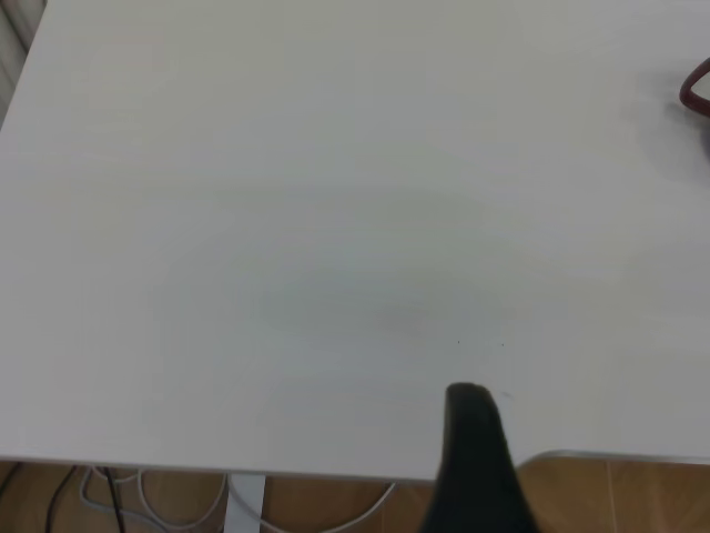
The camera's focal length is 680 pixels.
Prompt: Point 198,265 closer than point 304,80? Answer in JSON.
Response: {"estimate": true}

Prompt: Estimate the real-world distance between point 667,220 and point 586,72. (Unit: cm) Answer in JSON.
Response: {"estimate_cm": 15.4}

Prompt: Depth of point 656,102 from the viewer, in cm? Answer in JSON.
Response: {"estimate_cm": 58.5}

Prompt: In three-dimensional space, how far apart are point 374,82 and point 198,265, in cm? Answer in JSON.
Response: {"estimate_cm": 22.4}

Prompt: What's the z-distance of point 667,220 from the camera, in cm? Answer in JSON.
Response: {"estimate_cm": 53.5}

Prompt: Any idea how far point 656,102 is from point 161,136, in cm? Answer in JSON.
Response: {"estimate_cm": 41.9}

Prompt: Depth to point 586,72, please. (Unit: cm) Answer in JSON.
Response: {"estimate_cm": 59.9}

